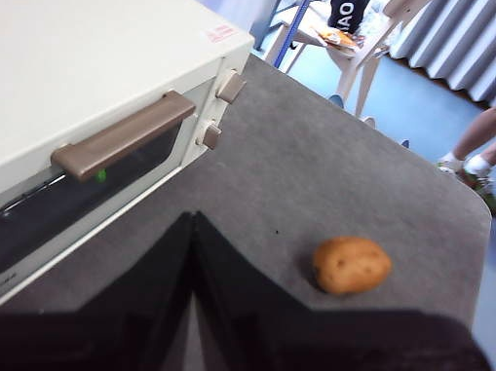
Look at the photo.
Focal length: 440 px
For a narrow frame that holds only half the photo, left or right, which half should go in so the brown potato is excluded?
left
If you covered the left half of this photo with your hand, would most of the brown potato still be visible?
yes
